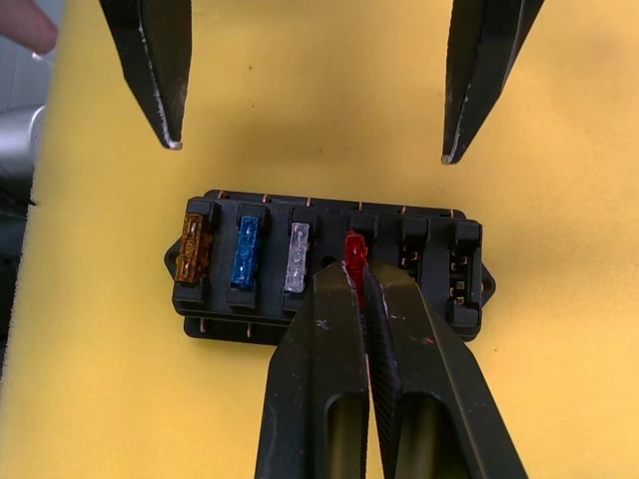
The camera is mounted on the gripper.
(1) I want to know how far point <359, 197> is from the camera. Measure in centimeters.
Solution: About 14.4 centimeters from the camera.
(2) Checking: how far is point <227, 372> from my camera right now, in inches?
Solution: I'd say 5.2 inches.
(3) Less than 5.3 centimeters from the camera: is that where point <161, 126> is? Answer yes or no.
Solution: no
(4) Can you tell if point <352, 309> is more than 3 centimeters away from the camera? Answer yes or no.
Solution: yes
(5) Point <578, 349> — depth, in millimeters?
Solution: Approximately 132 millimeters.
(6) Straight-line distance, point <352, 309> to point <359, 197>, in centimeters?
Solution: Roughly 7.8 centimeters.
